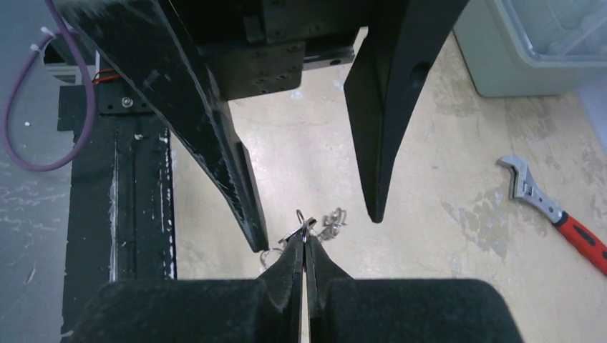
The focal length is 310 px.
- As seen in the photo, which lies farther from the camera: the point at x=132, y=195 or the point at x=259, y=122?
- the point at x=259, y=122
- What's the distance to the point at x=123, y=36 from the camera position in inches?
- roughly 3.0 in
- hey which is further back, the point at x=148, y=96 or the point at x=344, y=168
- the point at x=344, y=168
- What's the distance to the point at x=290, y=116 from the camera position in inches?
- roughly 17.8 in
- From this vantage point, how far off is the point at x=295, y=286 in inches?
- roughly 3.2 in
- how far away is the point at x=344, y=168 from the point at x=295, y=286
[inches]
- roughly 14.3 in
